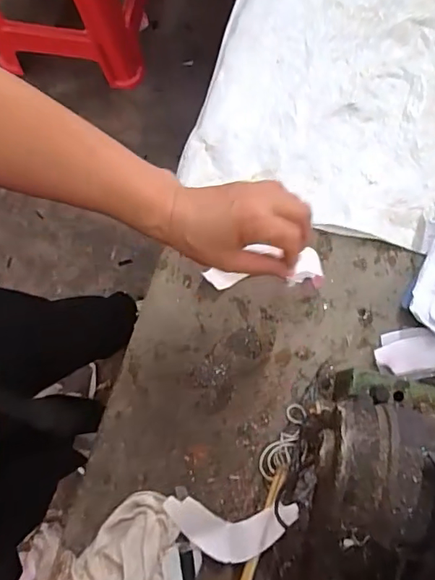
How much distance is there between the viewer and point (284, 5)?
596 mm

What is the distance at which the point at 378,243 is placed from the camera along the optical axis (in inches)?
21.00

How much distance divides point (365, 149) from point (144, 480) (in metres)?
0.437

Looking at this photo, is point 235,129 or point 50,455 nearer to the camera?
point 235,129

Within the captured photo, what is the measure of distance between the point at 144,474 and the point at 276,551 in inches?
5.69

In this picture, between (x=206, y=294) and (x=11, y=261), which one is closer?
(x=206, y=294)

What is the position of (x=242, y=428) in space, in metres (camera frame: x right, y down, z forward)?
(0.027, 0.138, 0.501)

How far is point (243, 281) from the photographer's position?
53.2 centimetres

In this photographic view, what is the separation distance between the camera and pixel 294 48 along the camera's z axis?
0.584 meters

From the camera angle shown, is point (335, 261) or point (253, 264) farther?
point (335, 261)

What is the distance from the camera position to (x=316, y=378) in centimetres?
50.3

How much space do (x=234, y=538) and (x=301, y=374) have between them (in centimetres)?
16.3

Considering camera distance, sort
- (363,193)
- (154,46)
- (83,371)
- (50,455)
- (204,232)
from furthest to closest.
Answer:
(154,46)
(83,371)
(50,455)
(363,193)
(204,232)

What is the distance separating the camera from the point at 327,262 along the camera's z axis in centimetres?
53.6

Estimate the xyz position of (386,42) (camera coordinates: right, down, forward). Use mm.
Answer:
(224, -327, 588)

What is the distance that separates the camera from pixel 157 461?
0.498 m

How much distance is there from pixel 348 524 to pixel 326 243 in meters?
0.290

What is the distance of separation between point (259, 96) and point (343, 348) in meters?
0.322

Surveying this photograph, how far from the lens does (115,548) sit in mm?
470

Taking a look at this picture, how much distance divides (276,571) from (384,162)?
1.458 ft

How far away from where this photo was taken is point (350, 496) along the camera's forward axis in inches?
13.34

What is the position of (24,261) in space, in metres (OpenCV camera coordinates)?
(-0.495, -0.081, 1.306)

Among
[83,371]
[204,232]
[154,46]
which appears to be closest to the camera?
[204,232]
